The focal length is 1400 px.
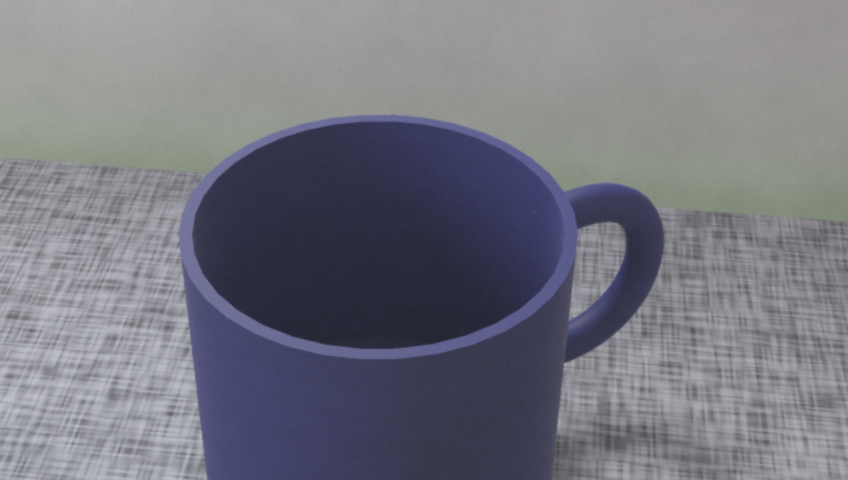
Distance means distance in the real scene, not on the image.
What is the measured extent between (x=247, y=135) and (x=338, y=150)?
0.156m

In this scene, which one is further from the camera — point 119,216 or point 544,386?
point 119,216

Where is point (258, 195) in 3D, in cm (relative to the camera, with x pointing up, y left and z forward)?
(1.1, 4.1, 35.0)

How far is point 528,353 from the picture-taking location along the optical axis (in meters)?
0.302

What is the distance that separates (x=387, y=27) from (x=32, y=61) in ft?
0.423

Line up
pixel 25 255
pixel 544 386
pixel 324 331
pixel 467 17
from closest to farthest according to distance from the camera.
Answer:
pixel 544 386 < pixel 324 331 < pixel 25 255 < pixel 467 17

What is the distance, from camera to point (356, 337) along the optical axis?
39.6 cm

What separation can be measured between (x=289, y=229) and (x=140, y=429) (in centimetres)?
6.9

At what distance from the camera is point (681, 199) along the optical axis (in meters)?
0.503

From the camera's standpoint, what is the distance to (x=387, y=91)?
1.600ft

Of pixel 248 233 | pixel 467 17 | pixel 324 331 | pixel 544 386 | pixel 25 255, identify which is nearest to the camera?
pixel 544 386

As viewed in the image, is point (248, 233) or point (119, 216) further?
point (119, 216)

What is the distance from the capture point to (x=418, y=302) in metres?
0.388

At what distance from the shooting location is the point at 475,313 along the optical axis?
38.1 centimetres

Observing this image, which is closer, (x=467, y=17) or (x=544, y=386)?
(x=544, y=386)

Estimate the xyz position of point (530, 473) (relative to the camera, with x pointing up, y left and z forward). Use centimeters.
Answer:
(-5.5, -2.5, 33.2)

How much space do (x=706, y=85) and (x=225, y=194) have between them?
0.660ft

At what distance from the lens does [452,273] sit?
37.7cm

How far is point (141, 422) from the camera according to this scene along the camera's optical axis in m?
0.379

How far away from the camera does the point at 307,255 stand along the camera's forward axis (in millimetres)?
372

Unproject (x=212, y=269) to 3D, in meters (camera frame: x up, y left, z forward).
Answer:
(-0.007, 0.052, 0.341)

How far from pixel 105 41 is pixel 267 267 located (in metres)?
0.160

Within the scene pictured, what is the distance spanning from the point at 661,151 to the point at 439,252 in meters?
0.145
